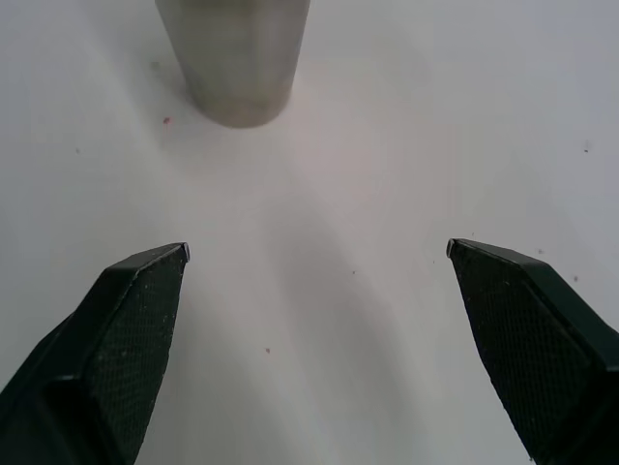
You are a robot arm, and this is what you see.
Give me the direct distance from the cup at (235,55) to point (421,389).
A. 7.1 cm B. 13.2 cm
Answer:
B.
How far apart are point (512,315) and point (296,306) in real space, point to point?
A. 5.9 cm B. 8.5 cm
Answer:
B.
Looking at this photo, is point (241,212) farther from the camera than the cup at (235,55)?
A. No B. Yes
Answer:
B.
